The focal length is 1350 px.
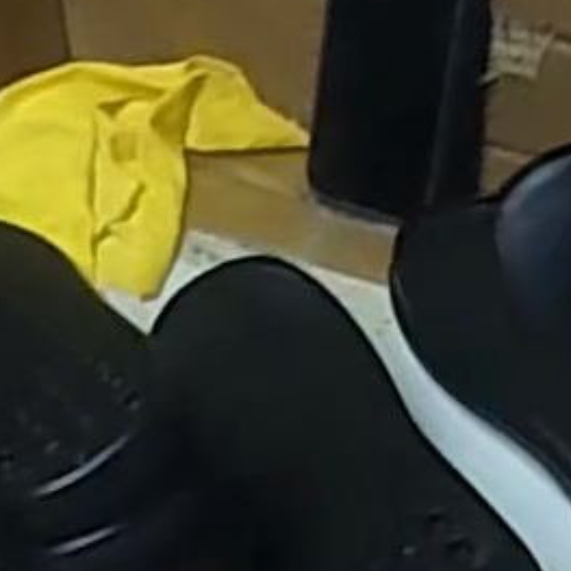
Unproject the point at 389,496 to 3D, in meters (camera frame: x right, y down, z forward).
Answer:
(0.040, 0.082, 0.521)

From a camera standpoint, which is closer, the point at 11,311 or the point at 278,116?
the point at 11,311

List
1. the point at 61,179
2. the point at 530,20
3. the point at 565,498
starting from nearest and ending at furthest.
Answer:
1. the point at 565,498
2. the point at 530,20
3. the point at 61,179

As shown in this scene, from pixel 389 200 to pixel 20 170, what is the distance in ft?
0.717

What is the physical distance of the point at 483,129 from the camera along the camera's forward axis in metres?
0.759

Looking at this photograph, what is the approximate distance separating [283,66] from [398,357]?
22.6cm

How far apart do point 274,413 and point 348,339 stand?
6.4 centimetres

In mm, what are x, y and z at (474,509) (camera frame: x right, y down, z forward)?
(70, 83, 497)

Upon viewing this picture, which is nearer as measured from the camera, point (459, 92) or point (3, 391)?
point (3, 391)

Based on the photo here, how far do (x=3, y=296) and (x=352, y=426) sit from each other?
0.152 metres

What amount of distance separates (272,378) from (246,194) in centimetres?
21.0

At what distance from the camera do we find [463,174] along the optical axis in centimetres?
73.1

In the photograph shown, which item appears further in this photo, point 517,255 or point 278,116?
point 278,116

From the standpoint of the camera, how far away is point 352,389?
0.589m

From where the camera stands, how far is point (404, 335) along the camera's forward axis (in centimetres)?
67.0

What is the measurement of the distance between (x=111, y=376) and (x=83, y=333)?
36 mm

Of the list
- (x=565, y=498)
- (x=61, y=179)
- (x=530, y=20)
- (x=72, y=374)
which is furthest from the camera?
(x=61, y=179)

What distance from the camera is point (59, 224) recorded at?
2.508 ft

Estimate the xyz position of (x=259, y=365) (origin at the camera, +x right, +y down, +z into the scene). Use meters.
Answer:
(-0.012, 0.036, 0.598)

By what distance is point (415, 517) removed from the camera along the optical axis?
505 mm

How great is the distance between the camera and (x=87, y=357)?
0.485 metres

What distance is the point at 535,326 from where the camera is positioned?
0.569 m

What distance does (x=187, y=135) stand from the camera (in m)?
0.803
